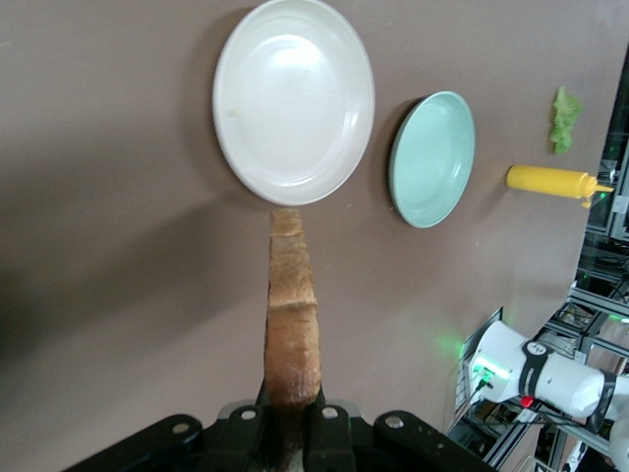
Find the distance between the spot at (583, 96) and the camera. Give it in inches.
38.2 inches
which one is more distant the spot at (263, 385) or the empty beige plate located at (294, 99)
the empty beige plate located at (294, 99)
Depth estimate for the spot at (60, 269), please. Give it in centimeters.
30.5 centimeters
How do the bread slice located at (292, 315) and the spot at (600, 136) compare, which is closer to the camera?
the bread slice located at (292, 315)
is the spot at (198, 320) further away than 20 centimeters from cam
yes
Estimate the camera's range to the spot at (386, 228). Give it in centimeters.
57.4 centimeters
